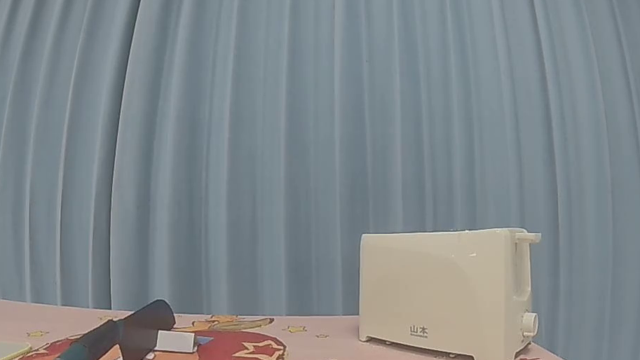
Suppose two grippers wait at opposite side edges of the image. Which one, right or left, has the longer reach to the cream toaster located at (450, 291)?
left
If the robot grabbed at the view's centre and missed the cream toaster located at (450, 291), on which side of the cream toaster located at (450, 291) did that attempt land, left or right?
left
